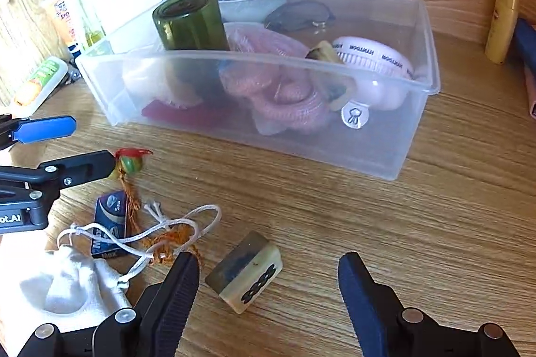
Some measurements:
If the wrist camera were rolled a half turn about its viewing axis before the shot, which side of the white drawstring pouch would the green jar appear on, left or right?
=> Left.
If a text caption were centered exactly between the white drawstring pouch and the green jar, on which side of the caption would the green jar be: left or right?
=> Right.
Suppose you trimmed away the left half of the picture. Would most of the white round case at (370, 63) remain?
=> Yes.
